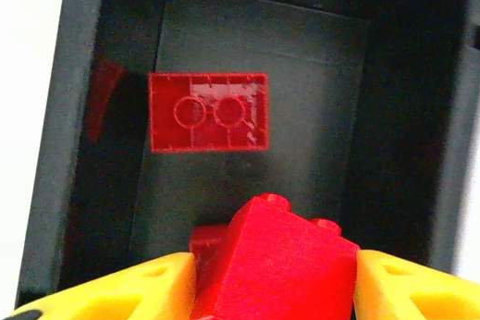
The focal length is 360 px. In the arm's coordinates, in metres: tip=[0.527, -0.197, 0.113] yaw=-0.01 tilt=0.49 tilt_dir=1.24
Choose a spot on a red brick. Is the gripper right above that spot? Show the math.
Red brick: at (276, 271)
Spot straight below the gripper: (274, 270)
Error right in the image ≈ -0.001 m
Error up in the image ≈ 0.004 m
Image right, in the arm's axes = (cos(yaw), sin(yaw)) = (cos(-0.01), sin(-0.01)) = (1.000, -0.010)
Image up, in the arm's axes = (-sin(yaw), cos(yaw)) = (0.010, 1.000)
Move = error right × image right + error up × image up = -0.001 × (1.000, -0.010) + 0.004 × (0.010, 1.000) = (-0.001, 0.004) m
Goal = tip + move = (0.527, -0.197) + (-0.001, 0.004) = (0.526, -0.193) m
Distance to move = √((-0.001)² + 0.004²) = 0.004 m
Lined up (within 0.02 m)? 0.004 < 0.02, so yes
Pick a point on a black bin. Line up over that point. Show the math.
Black bin: at (63, 141)
Spot straight below the gripper: (274, 270)
Error right in the image ≈ -0.052 m
Error up in the image ≈ 0.033 m
Image right, in the arm's axes = (cos(yaw), sin(yaw)) = (cos(-0.01), sin(-0.01)) = (1.000, -0.010)
Image up, in the arm's axes = (-sin(yaw), cos(yaw)) = (0.010, 1.000)
Move = error right × image right + error up × image up = -0.052 × (1.000, -0.010) + 0.033 × (0.010, 1.000) = (-0.052, 0.034) m
Goal = tip + move = (0.527, -0.197) + (-0.052, 0.034) = (0.475, -0.163) m
Distance to move = √((-0.052)² + 0.034²) = 0.062 m
Lined up before moving (within 0.02 m)? 0.062 ≥ 0.02, so no
